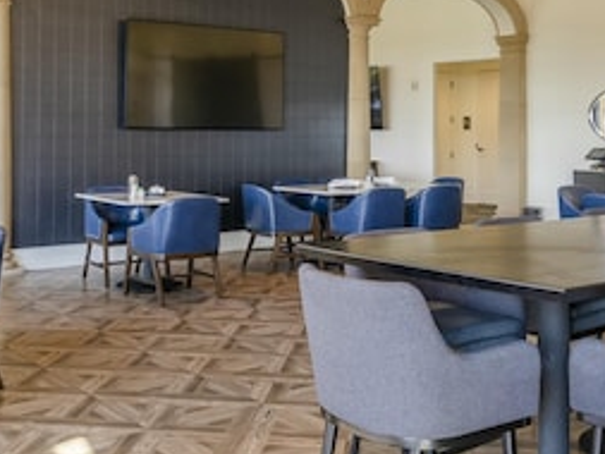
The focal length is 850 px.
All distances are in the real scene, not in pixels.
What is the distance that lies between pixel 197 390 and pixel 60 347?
1.22m

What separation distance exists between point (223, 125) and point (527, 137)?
188 inches

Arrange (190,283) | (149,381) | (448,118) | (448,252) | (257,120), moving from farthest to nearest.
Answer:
(448,118)
(257,120)
(190,283)
(149,381)
(448,252)

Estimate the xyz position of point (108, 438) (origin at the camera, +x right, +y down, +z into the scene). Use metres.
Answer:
(-0.83, 0.90, 3.71)

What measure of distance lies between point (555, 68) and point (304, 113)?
3790 millimetres

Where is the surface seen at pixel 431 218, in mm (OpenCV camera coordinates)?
(1189, -91, 7876)

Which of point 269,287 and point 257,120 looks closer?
point 269,287

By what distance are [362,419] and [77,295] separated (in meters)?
4.74

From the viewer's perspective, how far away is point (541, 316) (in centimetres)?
281

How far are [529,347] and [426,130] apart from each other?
38.9 ft

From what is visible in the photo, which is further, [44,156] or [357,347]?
[44,156]

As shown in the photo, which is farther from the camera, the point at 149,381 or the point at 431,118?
the point at 431,118

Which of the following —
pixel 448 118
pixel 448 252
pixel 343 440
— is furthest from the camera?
pixel 448 118

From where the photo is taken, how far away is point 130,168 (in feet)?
27.6

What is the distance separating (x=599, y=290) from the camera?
2444 millimetres

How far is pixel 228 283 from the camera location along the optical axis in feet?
24.3

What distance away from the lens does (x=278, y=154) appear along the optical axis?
960 cm

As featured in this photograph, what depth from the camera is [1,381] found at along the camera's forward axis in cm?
440

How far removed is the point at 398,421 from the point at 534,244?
1.23m

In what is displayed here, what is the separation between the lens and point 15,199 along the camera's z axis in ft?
25.3

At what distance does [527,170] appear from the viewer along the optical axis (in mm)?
11769

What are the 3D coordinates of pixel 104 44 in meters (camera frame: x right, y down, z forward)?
(-1.94, -1.79, 8.13)

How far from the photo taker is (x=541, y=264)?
2818 mm
